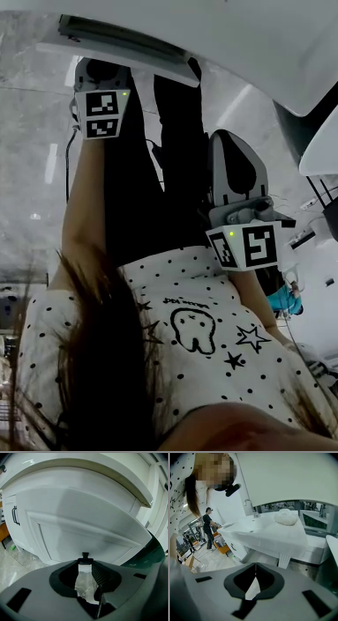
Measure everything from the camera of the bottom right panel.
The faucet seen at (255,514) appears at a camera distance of 24.5 inches.
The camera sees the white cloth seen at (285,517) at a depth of 9.6 inches.
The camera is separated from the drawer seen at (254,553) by 18.2 inches.
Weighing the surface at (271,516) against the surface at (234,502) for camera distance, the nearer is the surface at (271,516).
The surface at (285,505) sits 38.3 inches from the camera.
